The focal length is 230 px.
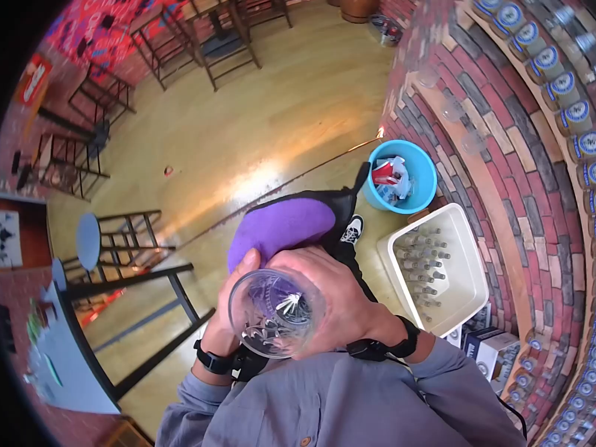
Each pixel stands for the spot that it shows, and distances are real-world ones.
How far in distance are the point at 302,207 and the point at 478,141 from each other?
0.82m

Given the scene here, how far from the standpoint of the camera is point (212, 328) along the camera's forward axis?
24.0cm

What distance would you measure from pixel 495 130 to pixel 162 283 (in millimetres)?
1667

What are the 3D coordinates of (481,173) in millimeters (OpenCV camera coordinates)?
(661, -194, 625)

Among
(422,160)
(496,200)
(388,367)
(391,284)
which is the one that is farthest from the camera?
(391,284)

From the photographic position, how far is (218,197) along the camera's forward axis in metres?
1.56

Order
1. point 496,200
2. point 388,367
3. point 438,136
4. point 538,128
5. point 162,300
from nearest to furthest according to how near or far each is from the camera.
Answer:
point 388,367 → point 538,128 → point 496,200 → point 438,136 → point 162,300

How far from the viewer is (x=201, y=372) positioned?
0.818ft

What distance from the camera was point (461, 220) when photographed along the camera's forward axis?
93.4cm

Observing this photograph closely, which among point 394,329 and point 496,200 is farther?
point 496,200

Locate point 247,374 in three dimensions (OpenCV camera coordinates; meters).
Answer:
(-0.082, 0.213, 0.271)

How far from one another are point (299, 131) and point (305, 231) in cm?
143.4

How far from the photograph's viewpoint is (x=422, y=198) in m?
1.04

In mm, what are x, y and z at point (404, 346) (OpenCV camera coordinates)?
(134, 161, 244)

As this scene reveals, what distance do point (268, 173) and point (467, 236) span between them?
4.130 ft

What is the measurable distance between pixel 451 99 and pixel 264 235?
0.88 metres

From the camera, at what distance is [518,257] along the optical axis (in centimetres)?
59.7

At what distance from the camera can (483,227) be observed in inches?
32.20

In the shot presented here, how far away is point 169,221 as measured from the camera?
159.7 centimetres

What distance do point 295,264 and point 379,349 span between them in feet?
0.62

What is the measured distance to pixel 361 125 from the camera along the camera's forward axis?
57.02 inches

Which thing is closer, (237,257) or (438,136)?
(237,257)
